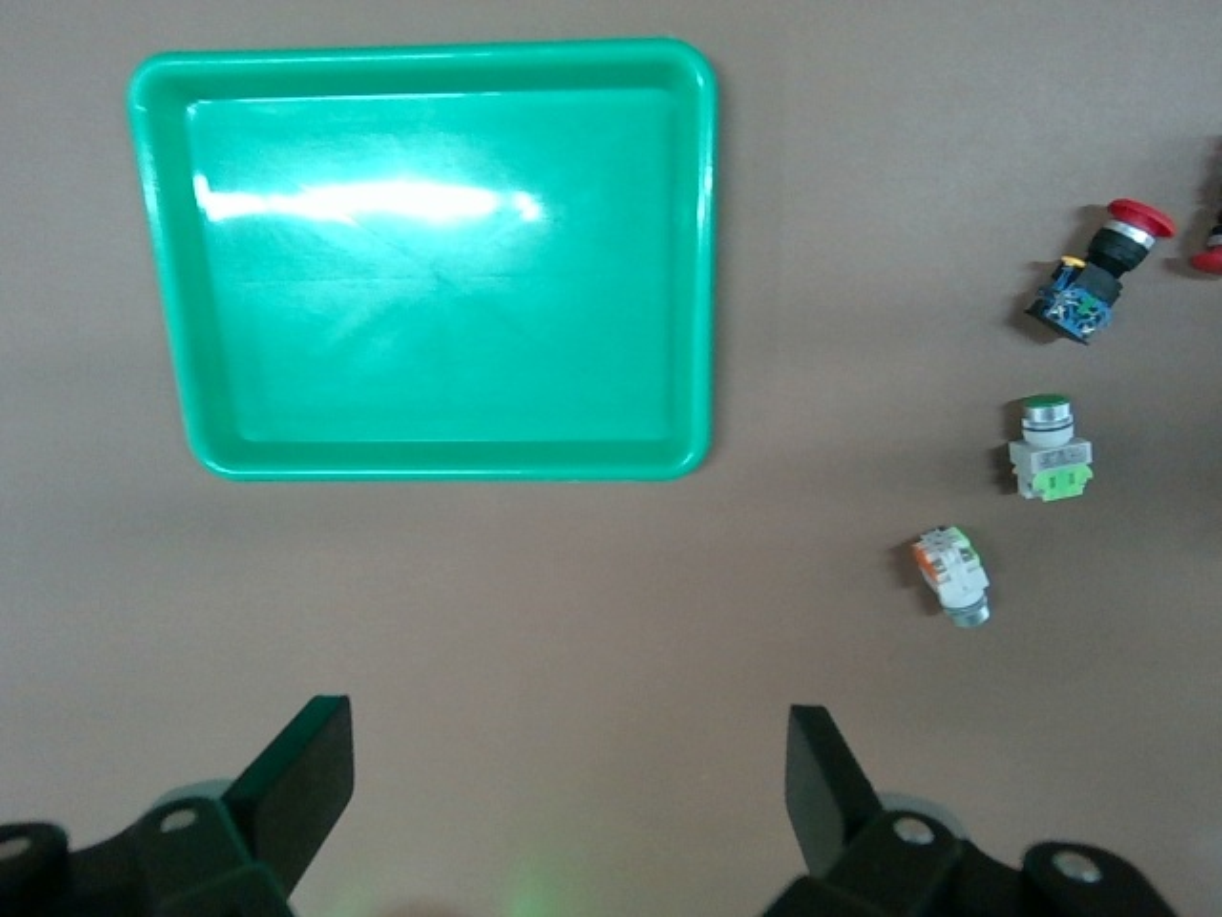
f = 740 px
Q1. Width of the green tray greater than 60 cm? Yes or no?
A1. no

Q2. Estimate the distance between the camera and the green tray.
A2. 46.2 cm

